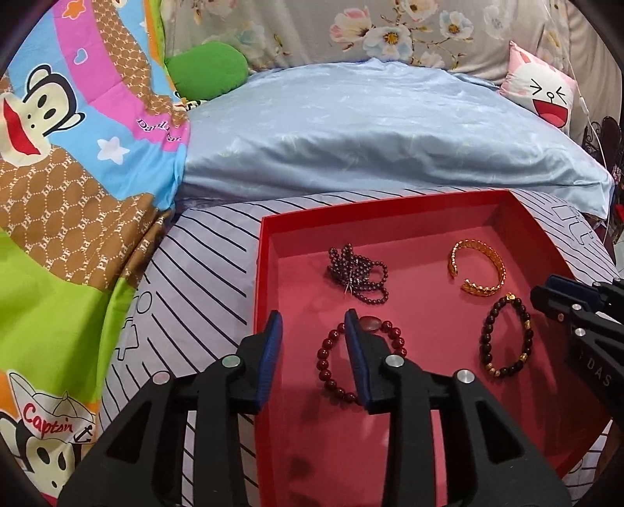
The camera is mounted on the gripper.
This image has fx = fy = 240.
**What's the range from the camera to pixel [279, 187]? Tell me briefly.**
Roughly 35 cm from the viewpoint.

**What's the range from the camera to pixel [199, 179]? Tell me briefly.**
Roughly 34 cm from the viewpoint.

**What's the range from the camera to pixel [257, 124]? Tell me briefly.**
Roughly 36 cm from the viewpoint.

**What's the range from the camera to pixel [150, 78]? Tell me briefly.**
Roughly 37 cm from the viewpoint.

**What's the range from the camera to pixel [408, 313]? Tell me briefly.**
Roughly 16 cm from the viewpoint.

**What's the range from the camera to pixel [163, 199]? Tell me briefly.**
Roughly 30 cm from the viewpoint.

**Looking at this photo, what's the depth of pixel [217, 119]? Tell me briefly.**
Depth: 43 cm.

**Quick check: how far is pixel [199, 179] from pixel [408, 313]? Tell me briefly.**
Around 35 cm, point to point.

